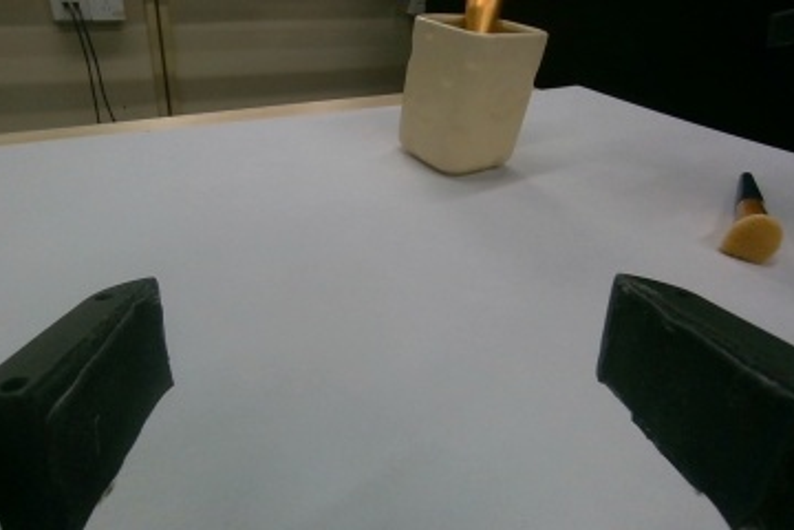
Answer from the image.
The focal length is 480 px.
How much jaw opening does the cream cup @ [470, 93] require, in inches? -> approximately 3.8in
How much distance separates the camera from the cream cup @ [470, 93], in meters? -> approximately 0.348m
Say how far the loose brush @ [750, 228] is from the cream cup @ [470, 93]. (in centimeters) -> approximately 20.5cm
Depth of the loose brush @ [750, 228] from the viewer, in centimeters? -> approximately 31.4cm
